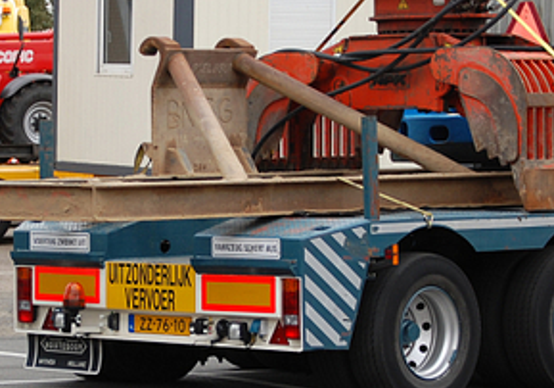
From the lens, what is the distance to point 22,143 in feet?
83.6

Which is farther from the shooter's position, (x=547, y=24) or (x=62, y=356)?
(x=547, y=24)

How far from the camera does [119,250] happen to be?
33.7 ft

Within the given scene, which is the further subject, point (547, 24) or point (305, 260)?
point (547, 24)

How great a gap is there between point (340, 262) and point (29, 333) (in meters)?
2.39

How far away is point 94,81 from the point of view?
20848mm

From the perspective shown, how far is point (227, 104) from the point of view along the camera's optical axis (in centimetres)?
1181

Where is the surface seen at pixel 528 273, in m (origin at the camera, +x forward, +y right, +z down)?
(10.93, 1.65, 0.53)

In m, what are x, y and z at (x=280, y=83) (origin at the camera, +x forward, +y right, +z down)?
(11.49, 0.02, -0.77)

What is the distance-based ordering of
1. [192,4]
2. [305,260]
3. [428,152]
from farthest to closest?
[192,4]
[428,152]
[305,260]

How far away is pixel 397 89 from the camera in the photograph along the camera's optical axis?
37.8 feet

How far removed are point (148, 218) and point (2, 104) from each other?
1652 centimetres

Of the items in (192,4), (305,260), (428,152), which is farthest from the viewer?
(192,4)

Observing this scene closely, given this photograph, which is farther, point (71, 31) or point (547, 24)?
point (71, 31)

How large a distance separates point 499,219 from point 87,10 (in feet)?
36.5

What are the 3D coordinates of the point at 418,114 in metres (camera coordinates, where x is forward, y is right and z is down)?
(13.58, 1.16, -0.65)

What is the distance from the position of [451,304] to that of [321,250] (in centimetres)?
122

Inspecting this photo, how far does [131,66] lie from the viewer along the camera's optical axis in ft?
67.1

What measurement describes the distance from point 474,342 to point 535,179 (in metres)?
1.26

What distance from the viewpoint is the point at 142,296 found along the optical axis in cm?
1016

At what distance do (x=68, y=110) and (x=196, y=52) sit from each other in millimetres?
9784

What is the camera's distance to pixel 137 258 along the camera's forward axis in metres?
10.3

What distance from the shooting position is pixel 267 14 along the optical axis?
2067 cm
